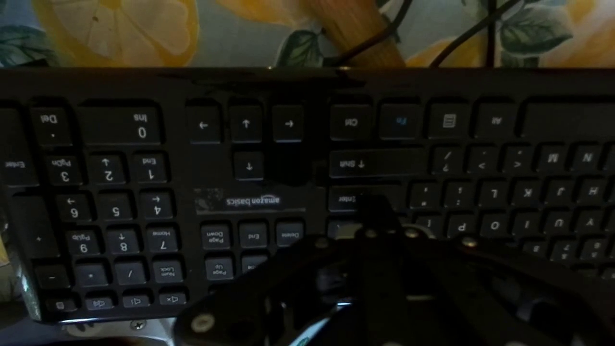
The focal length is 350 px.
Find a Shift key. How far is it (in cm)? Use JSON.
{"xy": [376, 162], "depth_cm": 17.6}
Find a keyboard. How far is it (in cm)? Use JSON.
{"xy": [178, 168], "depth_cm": 16.9}
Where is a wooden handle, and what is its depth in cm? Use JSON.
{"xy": [351, 18], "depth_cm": 17.1}
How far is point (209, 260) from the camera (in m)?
0.187
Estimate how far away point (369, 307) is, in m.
0.082
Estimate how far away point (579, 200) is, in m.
0.194
